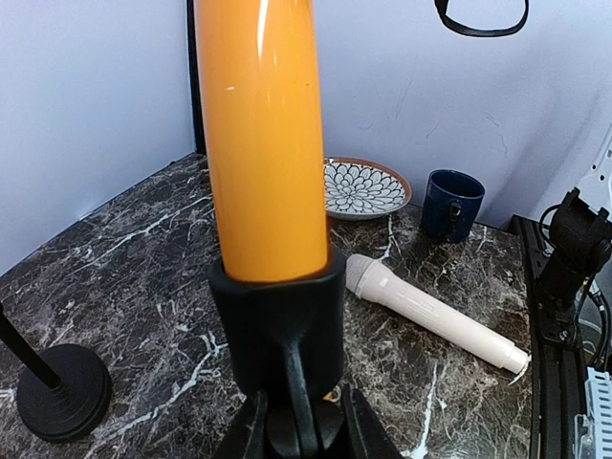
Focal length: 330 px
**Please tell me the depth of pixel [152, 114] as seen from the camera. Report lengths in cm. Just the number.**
62

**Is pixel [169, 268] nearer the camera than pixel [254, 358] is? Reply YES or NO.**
NO

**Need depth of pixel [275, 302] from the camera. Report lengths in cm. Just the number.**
8

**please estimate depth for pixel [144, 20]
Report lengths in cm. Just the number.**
51

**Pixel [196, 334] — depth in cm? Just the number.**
33

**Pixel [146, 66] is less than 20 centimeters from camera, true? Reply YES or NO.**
NO

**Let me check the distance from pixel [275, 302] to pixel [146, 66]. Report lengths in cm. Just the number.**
67

